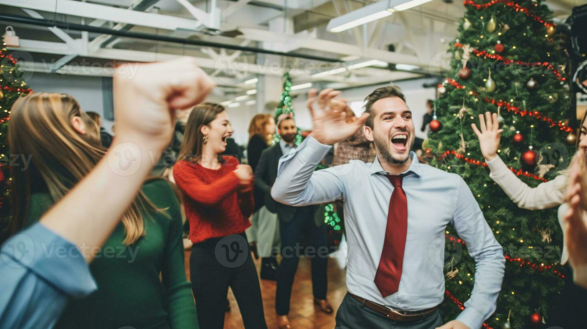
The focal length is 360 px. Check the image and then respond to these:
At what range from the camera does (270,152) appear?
3572 mm

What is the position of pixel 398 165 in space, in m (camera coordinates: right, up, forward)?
(0.51, 0.00, 1.73)

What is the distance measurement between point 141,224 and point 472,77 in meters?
2.32

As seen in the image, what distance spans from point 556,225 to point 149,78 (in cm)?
268

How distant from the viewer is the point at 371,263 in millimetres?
1606

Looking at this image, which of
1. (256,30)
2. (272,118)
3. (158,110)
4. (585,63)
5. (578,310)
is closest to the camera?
(158,110)

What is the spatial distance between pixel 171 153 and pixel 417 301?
456 cm

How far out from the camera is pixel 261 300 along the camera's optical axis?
89.6 inches

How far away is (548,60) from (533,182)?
2.88 feet

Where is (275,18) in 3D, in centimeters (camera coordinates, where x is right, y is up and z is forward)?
(-41, 344, 874)

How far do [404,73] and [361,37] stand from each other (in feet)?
15.9

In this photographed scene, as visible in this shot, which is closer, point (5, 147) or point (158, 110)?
point (158, 110)

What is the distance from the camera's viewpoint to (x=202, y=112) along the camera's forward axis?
8.30ft

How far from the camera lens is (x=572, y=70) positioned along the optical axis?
3.58m

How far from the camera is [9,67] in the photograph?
12.1ft

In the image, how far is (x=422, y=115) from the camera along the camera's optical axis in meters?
13.9

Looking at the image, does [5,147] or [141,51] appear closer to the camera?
[5,147]

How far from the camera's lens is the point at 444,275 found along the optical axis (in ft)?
7.95

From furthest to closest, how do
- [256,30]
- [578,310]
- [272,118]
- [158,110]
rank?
[256,30] → [272,118] → [578,310] → [158,110]

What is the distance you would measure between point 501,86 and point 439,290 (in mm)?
1574

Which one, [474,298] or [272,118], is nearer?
[474,298]

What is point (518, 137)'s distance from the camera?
2.30 meters

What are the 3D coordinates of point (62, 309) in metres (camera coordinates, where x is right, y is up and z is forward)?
(-0.27, -0.17, 0.44)
